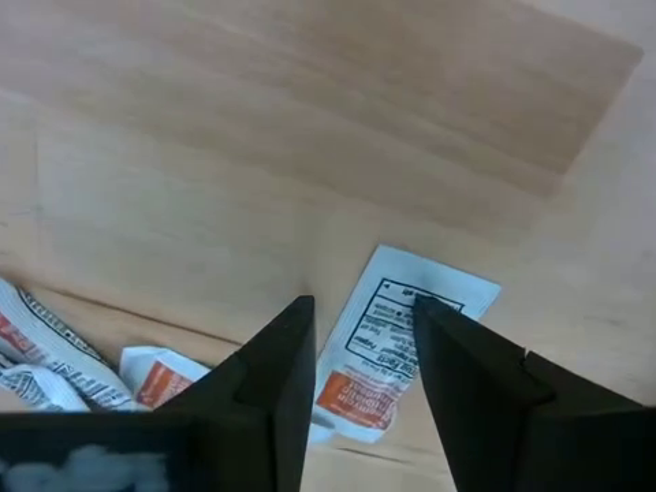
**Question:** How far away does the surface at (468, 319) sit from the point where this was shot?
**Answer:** 0.091m

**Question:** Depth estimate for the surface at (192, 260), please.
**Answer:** 0.105m

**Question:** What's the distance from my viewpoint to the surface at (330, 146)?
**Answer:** 0.088m

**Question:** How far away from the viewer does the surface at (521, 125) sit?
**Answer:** 0.084m

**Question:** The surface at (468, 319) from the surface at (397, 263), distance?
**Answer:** 0.020m

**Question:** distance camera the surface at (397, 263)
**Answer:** 0.102m

